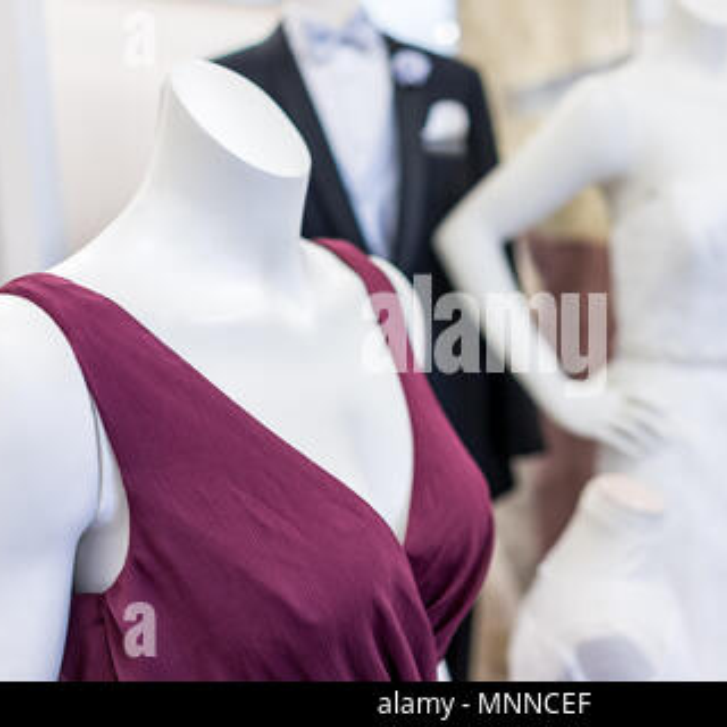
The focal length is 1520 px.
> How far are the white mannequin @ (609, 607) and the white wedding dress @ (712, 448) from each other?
328 millimetres.
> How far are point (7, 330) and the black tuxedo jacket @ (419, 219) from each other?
895 millimetres.
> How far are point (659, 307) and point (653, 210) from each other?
140 millimetres.
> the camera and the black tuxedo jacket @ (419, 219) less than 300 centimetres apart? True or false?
True.
